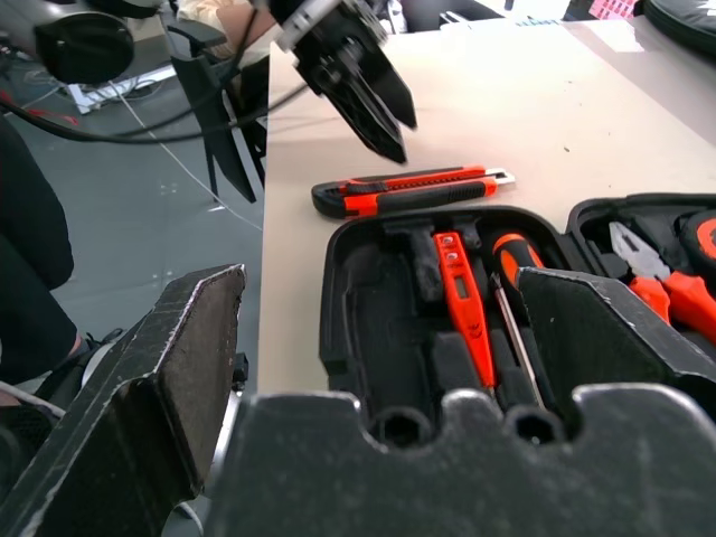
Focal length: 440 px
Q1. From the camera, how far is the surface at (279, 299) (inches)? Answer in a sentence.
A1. The surface at (279, 299) sits about 11.0 inches away.

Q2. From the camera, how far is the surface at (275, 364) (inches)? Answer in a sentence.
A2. The surface at (275, 364) sits about 9.7 inches away.

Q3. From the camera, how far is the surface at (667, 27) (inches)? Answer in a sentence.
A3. The surface at (667, 27) sits about 21.5 inches away.

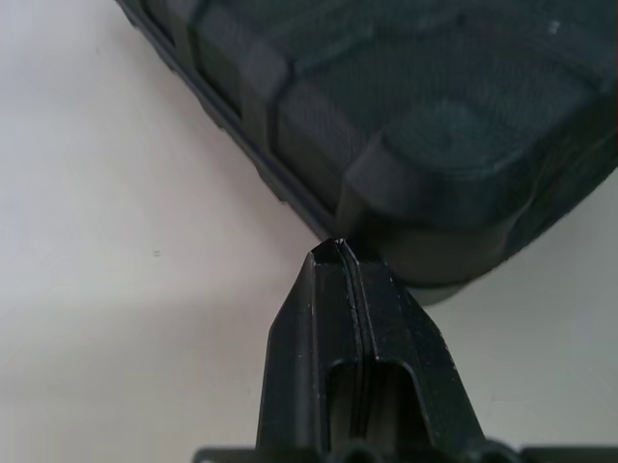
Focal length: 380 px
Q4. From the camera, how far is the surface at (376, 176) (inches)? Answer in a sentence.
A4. The surface at (376, 176) sits about 3.0 inches away.

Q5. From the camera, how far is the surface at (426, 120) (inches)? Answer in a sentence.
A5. The surface at (426, 120) sits about 3.1 inches away.

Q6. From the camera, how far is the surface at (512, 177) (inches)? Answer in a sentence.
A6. The surface at (512, 177) sits about 2.9 inches away.

